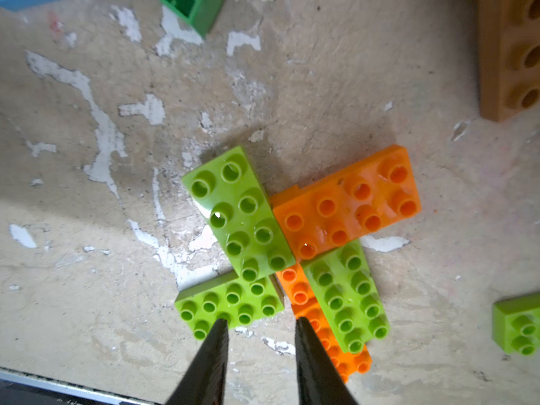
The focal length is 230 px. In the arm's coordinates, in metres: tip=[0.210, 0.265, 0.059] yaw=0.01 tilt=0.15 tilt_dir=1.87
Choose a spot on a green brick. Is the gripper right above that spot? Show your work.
Green brick: pixel (339, 274)
Where the gripper would land: (263, 278)
Error right in the image ≈ 0.039 m
Error up in the image ≈ 0.007 m
Image right, in the arm's axes = (cos(yaw), sin(yaw)) = (cos(0.01), sin(0.01)) = (1.000, 0.010)
Image up, in the arm's axes = (-sin(yaw), cos(yaw)) = (-0.010, 1.000)
Move = error right × image right + error up × image up = 0.039 × (1.000, 0.010) + 0.007 × (-0.010, 1.000) = (0.039, 0.007) m
Target = tip + move = (0.210, 0.265) + (0.039, 0.007) = (0.249, 0.272) m
Length of the move = √(0.039² + 0.007²) = 0.040 m
Lined up (within 0.02 m)? 0.040 ≥ 0.02, so no
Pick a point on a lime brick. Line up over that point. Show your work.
Lime brick: pixel (228, 194)
Where the gripper would land: (263, 278)
Error right in the image ≈ -0.018 m
Error up in the image ≈ 0.047 m
Image right, in the arm's axes = (cos(yaw), sin(yaw)) = (cos(0.01), sin(0.01)) = (1.000, 0.010)
Image up, in the arm's axes = (-sin(yaw), cos(yaw)) = (-0.010, 1.000)
Move = error right × image right + error up × image up = -0.018 × (1.000, 0.010) + 0.047 × (-0.010, 1.000) = (-0.018, 0.047) m
Target = tip + move = (0.210, 0.265) + (-0.018, 0.047) = (0.192, 0.312) m
Length of the move = √((-0.018)² + 0.047²) = 0.050 m
Lined up before moving (within 0.02 m)? 0.050 ≥ 0.02, so no
